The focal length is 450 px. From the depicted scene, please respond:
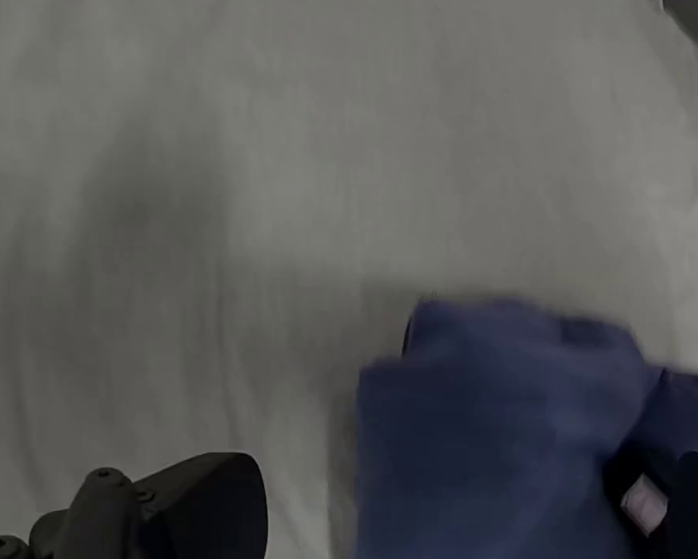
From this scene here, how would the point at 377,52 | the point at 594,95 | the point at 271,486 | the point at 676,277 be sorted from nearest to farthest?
the point at 271,486, the point at 377,52, the point at 676,277, the point at 594,95

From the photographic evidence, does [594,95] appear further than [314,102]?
Yes

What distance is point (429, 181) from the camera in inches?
8.12

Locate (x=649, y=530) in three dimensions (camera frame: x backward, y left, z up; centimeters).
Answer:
(-14.8, -12.3, -11.6)

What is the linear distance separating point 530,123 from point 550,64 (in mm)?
97

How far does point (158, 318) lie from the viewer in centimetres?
13.4

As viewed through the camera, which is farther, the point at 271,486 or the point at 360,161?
the point at 360,161

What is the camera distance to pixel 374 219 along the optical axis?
0.184 metres

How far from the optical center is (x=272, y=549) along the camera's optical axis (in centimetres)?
12.3

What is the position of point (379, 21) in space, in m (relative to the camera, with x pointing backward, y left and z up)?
(-0.230, -0.010, 0.146)

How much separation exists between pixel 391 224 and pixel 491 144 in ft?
0.315

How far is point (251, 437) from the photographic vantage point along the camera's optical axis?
13.4cm

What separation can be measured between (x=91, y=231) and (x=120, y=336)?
3.4 cm

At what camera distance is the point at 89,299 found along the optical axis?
12.5cm

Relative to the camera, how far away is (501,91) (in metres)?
0.264

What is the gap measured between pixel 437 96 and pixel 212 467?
0.696 feet

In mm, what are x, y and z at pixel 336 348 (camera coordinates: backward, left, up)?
(-158, 5, -24)

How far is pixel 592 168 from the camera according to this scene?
0.947ft

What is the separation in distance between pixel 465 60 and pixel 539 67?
9.2cm

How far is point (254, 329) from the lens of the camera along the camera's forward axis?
0.147 metres

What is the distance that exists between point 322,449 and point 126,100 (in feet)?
0.459

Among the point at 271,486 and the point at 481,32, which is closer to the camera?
the point at 271,486

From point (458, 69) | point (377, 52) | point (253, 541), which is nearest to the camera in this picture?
point (253, 541)
